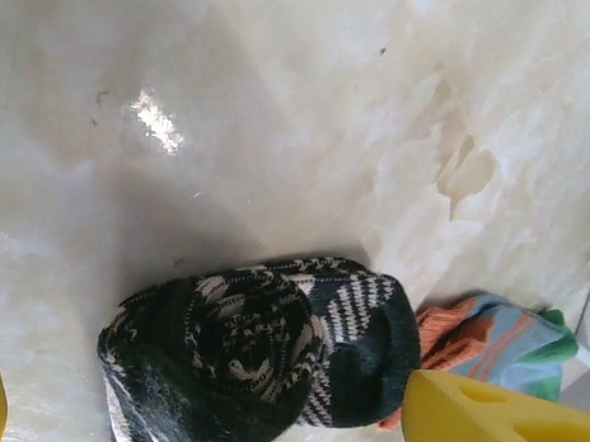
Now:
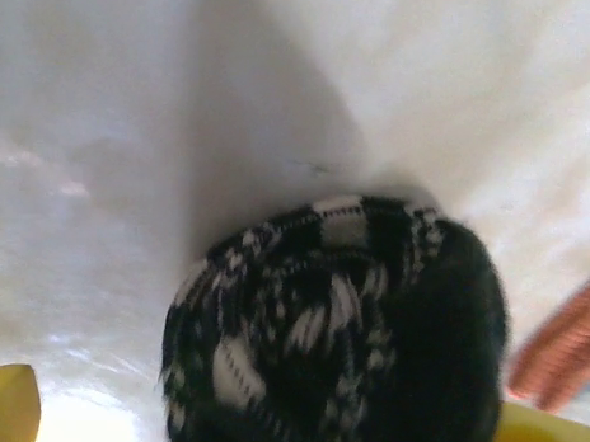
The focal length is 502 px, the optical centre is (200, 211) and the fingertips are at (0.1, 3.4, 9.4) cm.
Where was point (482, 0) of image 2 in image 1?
[273, 159]
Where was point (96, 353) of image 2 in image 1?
[22, 398]
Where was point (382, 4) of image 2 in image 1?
[209, 166]
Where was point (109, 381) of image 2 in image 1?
[32, 420]
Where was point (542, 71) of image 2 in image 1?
[323, 194]
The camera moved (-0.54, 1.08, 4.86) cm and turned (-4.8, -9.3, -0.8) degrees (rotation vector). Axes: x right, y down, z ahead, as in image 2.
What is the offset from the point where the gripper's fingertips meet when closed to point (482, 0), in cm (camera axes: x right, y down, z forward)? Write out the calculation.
Same point in image 1: (273, 159)
Lens distortion: small
Corrected for the turn = (273, 159) rotated by (4.8, 9.3, 0.8) degrees = (362, 115)
Parallax in x = 362 − 482 = -120 px
Pixels from centre = 362 − 200 = 162 px
Depth = (focal length × move right − pixels from centre × move ahead) ÷ parallax = (502 × (-0.54) − 162 × 4.86) ÷ (-120) = (-271.08 − 787.32) ÷ (-120) = -1058.4 ÷ (-120) = 8.8 cm
Right of the camera = (x − centre x) × depth ÷ focal length = (482 − 200) × 8.8 ÷ 502 = 4.9 cm
Down from the camera = (y − centre y) × depth ÷ focal length = (0 − 211) × 8.8 ÷ 502 = -3.7 cm
From the fingertips = (right, down, depth) − fingertips = (4.9, -3.7, 8.8) − (0.1, 3.4, 9.4) = (4.8, -7.1, -0.6) cm
Between the fingers? no
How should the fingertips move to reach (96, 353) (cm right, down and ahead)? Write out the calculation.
Same point in image 1: (22, 398)
Lens distortion: small
Corrected for the turn = (22, 398) rotated by (4.8, 9.3, 0.8) degrees = (111, 343)
Parallax in x = 111 − 96 = 15 px
Pixels from centre = 111 − 200 = -89 px
Depth = (focal length × move right − pixels from centre × move ahead) ÷ parallax = (502 × (-0.54) − (-89) × 4.86) ÷ 15 = (-271.08 − (-432.54)) ÷ 15 = 161.46 ÷ 15 = 10.8 cm
Right of the camera = (x − centre x) × depth ÷ focal length = (96 − 200) × 10.8 ÷ 502 = -2.2 cm
Down from the camera = (y − centre y) × depth ÷ focal length = (353 − 211) × 10.8 ÷ 502 = 3.1 cm
From the fingertips = (right, down, depth) − fingertips = (-2.2, 3.1, 10.8) − (0.1, 3.4, 9.4) = (-2.3, -0.3, 1.4) cm
Between the fingers? maybe
